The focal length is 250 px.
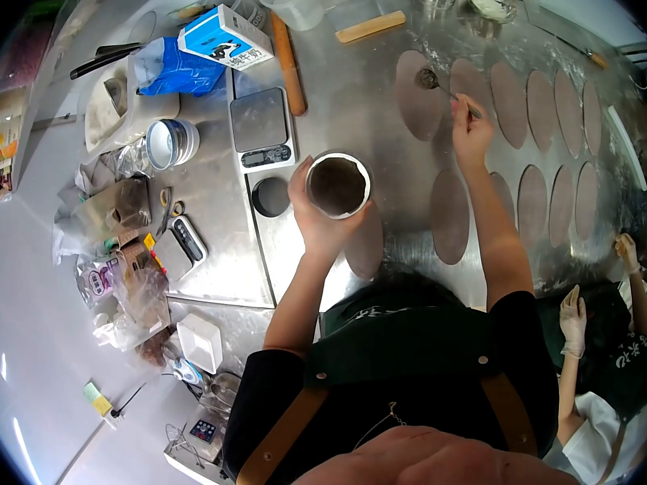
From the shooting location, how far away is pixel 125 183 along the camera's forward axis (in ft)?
1.81

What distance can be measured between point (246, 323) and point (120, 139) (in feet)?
2.36

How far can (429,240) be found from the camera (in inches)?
19.88

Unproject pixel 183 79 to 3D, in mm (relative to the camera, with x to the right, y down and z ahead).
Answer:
(-284, -330, 362)

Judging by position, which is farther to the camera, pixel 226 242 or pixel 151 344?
pixel 151 344

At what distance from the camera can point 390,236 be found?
0.52 m

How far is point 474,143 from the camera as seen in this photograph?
0.971 ft

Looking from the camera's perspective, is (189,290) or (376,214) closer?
(376,214)

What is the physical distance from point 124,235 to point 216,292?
0.40 m

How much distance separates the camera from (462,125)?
0.30 m

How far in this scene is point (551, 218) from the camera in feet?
1.31

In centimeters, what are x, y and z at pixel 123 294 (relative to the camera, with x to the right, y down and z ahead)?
(-64.6, 16.4, 59.3)

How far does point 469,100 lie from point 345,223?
278 mm

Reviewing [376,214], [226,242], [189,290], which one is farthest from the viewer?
[189,290]

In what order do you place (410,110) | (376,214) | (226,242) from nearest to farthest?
(410,110), (376,214), (226,242)

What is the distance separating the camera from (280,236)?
0.59 m

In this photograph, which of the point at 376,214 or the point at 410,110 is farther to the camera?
the point at 376,214

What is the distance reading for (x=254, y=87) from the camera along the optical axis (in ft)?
1.57

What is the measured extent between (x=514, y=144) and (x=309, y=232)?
0.46 m

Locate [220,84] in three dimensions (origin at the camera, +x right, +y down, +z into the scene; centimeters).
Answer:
(-24.6, -37.5, 46.6)

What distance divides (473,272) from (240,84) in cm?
70.3

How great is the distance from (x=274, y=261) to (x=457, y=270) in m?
0.44

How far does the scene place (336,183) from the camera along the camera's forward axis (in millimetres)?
377
